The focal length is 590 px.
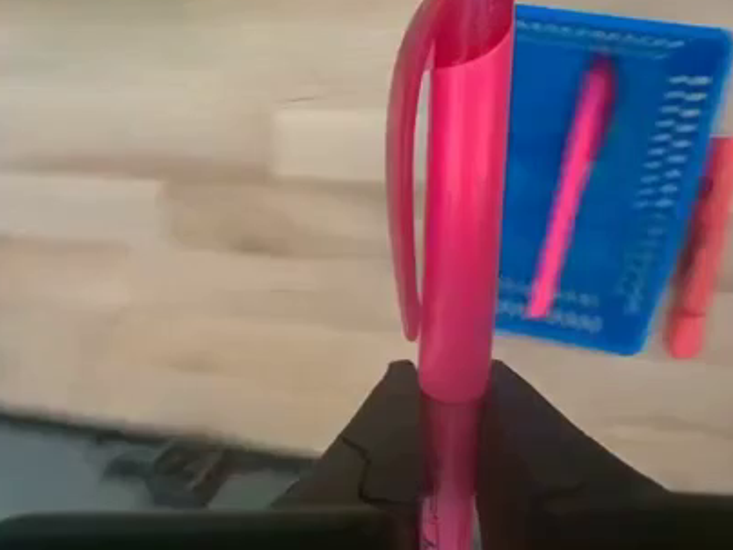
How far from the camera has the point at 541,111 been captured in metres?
0.313

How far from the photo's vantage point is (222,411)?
0.435 metres

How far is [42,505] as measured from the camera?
51.3 cm

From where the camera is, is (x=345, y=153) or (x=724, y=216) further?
(x=345, y=153)

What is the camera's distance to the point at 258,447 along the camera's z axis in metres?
0.436

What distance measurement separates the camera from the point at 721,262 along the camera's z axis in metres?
0.316

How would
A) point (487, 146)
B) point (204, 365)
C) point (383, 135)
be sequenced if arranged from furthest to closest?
point (204, 365)
point (383, 135)
point (487, 146)

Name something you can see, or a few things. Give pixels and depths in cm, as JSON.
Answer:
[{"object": "pink marker", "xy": [454, 158], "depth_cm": 8.0}, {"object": "barrel", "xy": [452, 362], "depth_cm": 8.8}, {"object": "blue tray", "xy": [632, 175], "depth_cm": 31.2}]

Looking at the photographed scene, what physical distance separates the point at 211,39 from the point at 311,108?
0.072 meters

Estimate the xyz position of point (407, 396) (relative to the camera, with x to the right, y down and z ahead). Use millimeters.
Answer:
(6, 18, 87)

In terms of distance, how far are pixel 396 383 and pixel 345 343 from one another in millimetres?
301

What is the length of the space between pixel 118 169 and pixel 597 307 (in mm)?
315

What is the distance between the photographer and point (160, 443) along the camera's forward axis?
0.445 meters

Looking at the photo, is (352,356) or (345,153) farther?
(352,356)

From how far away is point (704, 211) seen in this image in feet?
0.980

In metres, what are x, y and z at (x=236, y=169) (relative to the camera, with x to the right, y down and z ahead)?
(-0.081, -0.066, 0.372)

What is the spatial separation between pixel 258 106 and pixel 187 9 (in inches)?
2.68

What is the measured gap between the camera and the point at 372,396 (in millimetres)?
87
